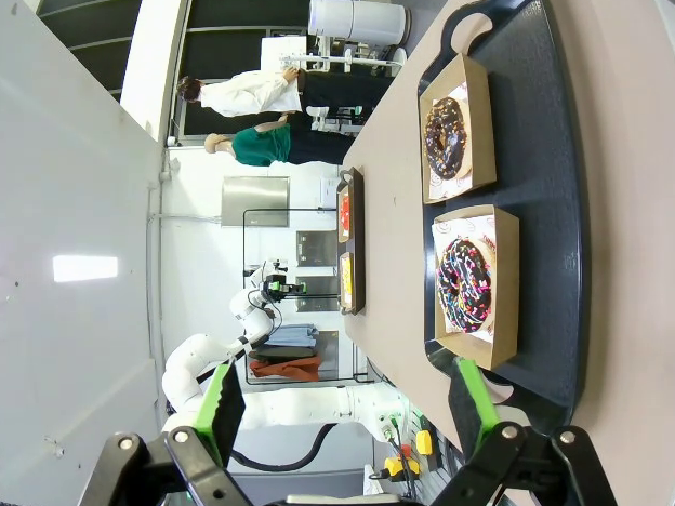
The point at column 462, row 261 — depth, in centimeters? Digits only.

35.6

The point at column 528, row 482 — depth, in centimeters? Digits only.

8.3

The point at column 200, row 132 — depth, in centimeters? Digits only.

422.7

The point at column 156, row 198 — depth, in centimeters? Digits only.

394.1

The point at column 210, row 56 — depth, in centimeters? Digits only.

404.4

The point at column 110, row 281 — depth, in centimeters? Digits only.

289.2

